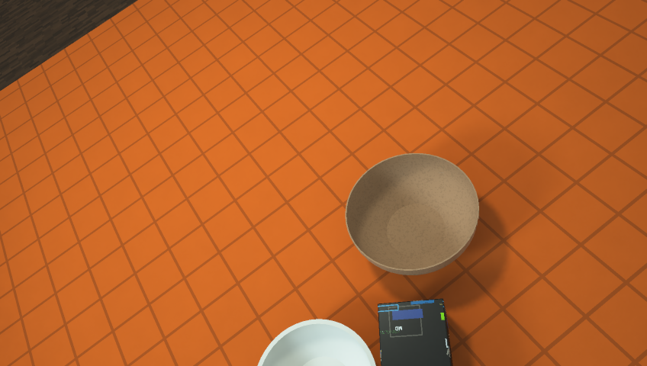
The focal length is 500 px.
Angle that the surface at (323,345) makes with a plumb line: 51°
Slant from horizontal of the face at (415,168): 64°
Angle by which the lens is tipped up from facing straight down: 35°
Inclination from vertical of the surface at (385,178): 29°
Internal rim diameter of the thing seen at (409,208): 4.7 inches
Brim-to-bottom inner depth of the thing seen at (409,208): 1.8 inches
